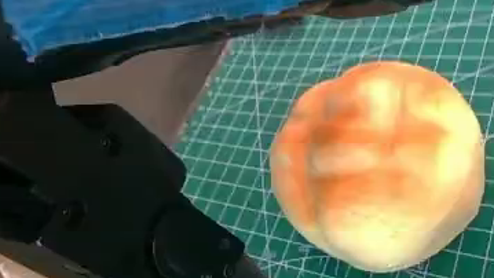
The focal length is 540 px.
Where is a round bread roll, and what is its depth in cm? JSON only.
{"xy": [379, 164], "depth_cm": 16.9}
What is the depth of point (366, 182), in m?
0.169
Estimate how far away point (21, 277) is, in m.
0.626
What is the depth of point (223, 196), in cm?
24.7
